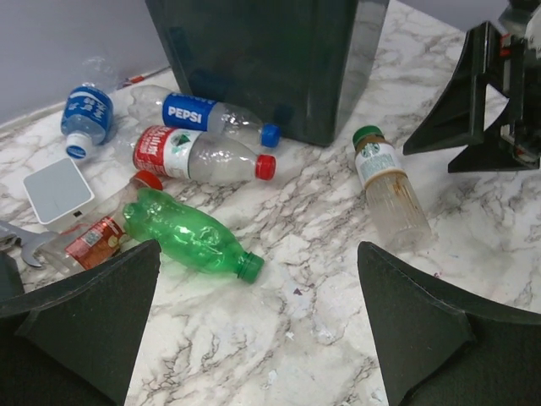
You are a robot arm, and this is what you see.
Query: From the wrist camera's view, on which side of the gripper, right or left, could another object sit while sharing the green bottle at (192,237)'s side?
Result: Left.
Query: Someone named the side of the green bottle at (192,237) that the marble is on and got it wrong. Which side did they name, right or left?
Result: Left.
